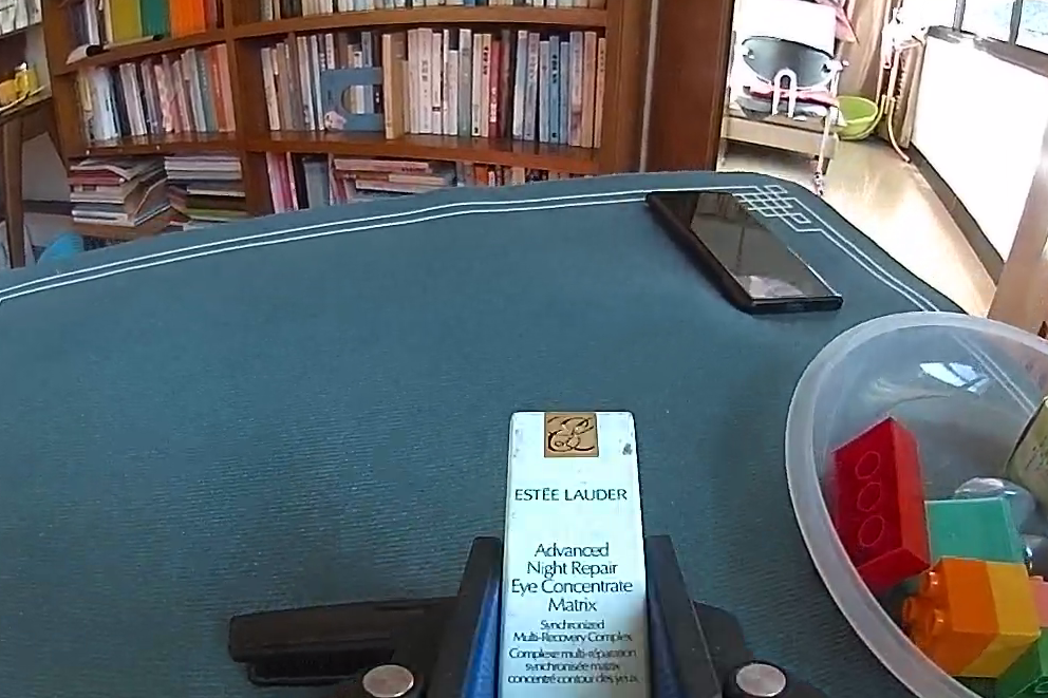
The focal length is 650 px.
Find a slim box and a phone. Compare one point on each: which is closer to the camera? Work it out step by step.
Slim box: pixel (573, 633), depth ~ 10.0 cm
Phone: pixel (725, 237), depth ~ 42.8 cm
Compare the depths: 10.0 < 42.8
Closer: slim box
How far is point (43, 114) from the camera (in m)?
1.292
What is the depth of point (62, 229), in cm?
153.7
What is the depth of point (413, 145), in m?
1.133
